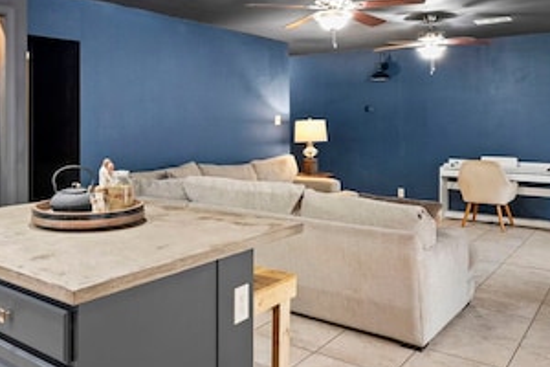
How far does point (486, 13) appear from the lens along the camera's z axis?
5.57 metres

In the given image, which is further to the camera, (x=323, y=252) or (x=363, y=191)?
(x=363, y=191)

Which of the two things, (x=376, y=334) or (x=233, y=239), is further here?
(x=376, y=334)

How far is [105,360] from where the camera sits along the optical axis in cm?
150

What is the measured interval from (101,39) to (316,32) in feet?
9.26

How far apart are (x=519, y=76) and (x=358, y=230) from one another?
4.86m

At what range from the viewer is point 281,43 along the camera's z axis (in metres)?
7.43

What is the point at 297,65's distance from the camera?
913 cm

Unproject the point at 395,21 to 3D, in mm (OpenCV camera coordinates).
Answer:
(1276, -1763, 5737)

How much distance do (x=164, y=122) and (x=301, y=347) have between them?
309 centimetres

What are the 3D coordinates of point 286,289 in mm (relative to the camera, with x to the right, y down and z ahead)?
(43, 475, 2557)

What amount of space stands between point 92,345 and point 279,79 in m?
6.39

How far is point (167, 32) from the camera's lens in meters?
5.57

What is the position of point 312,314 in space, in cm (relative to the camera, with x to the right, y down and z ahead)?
(24, 87, 380)

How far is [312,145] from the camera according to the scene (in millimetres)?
8503

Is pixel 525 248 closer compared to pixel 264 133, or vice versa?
pixel 525 248

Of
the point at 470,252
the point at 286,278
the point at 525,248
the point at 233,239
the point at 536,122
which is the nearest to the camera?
the point at 233,239

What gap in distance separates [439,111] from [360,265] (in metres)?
4.93

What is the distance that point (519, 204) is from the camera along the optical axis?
7.25 metres

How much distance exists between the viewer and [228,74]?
6.53m

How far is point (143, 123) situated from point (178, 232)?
12.1ft

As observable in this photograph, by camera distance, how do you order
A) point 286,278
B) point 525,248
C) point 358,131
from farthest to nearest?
point 358,131 > point 525,248 > point 286,278

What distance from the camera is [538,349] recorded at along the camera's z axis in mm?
3492
